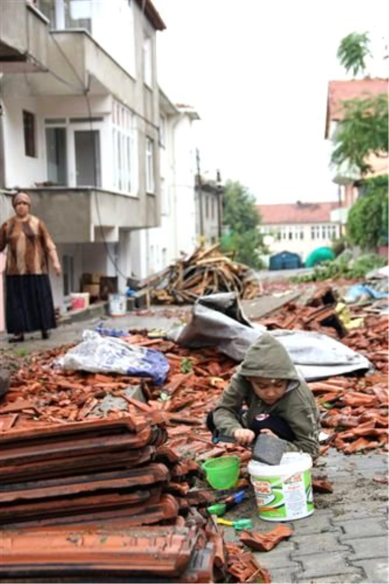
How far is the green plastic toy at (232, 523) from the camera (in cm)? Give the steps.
Opposite edges: (217, 523), (252, 525)
True span ≈ 20.0 cm
Span in pixels = √((252 − 217)² + (525 − 523)²) = 35 px
Focal length ≈ 820 px
Distance from the camera = focal length × true span ÷ span in pixels = 820 × 20.0 ÷ 35 = 468.6 cm
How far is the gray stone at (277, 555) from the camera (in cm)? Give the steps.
Opposite edges: (256, 559), (294, 543)
True span ≈ 21.3 cm
Span in pixels = √((294 − 256)² + (559 − 543)²) = 41 px
Distance from the camera = focal length × true span ÷ span in pixels = 820 × 21.3 ÷ 41 = 426.0 cm
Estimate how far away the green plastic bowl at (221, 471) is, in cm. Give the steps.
Opposite edges: (202, 468), (240, 468)
True span ≈ 24.0 cm
Span in pixels = 240 − 202 = 38 px
Distance from the camera = focal length × true span ÷ span in pixels = 820 × 24.0 ÷ 38 = 517.9 cm
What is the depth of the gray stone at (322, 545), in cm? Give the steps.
Opposite edges: (290, 548), (348, 548)
True span ≈ 30.8 cm
Span in pixels = 348 − 290 = 58 px
Distance from the camera = focal length × true span ÷ span in pixels = 820 × 30.8 ÷ 58 = 435.4 cm
